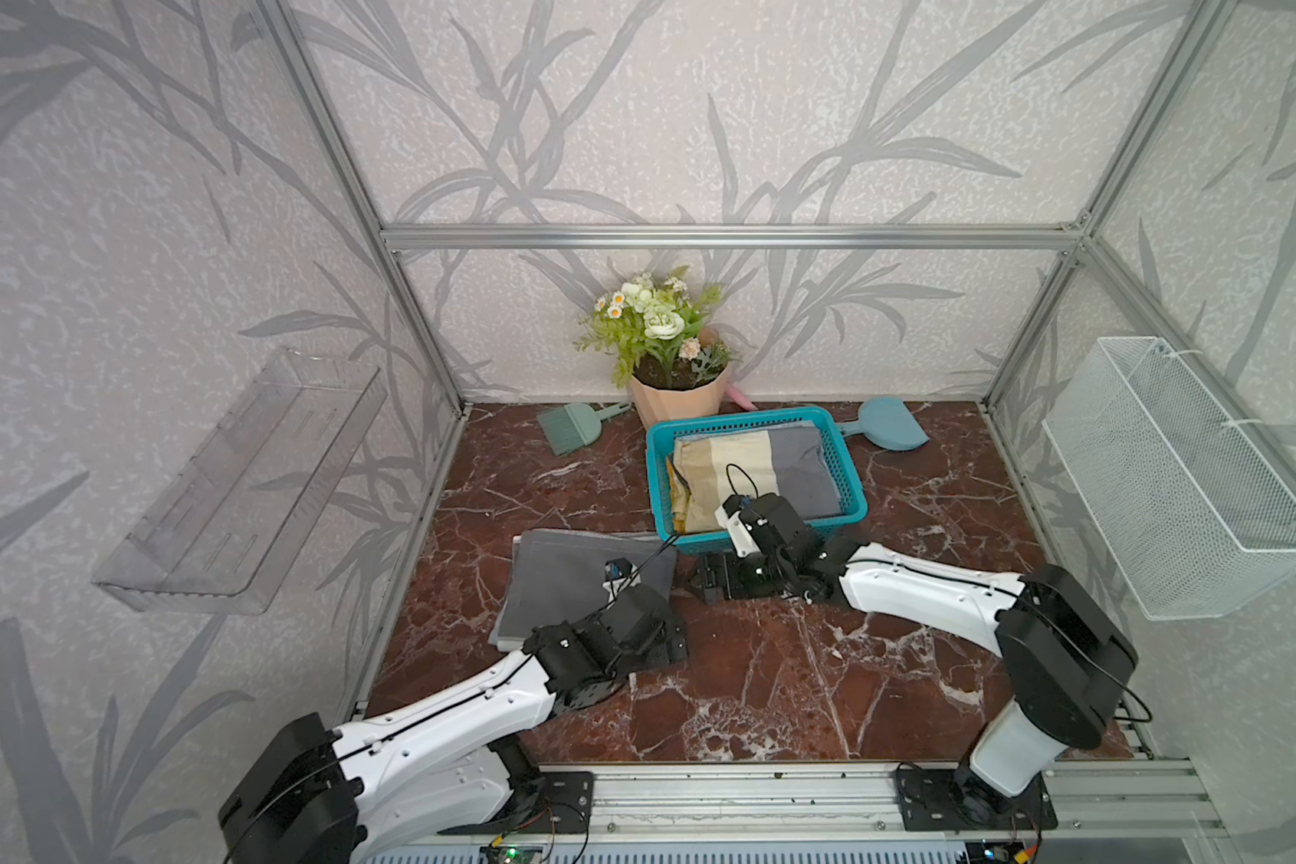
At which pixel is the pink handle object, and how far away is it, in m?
(733, 391), 1.235 m
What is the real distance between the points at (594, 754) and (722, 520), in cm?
37.4
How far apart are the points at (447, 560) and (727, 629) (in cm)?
50.5
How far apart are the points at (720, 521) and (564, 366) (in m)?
0.573
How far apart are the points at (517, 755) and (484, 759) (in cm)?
5.0
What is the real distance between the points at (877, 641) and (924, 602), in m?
0.396
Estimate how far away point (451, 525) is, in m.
1.039
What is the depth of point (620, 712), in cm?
83.0
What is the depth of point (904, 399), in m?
1.237
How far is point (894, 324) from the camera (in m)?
1.140
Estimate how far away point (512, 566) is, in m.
0.971
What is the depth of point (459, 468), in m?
1.122
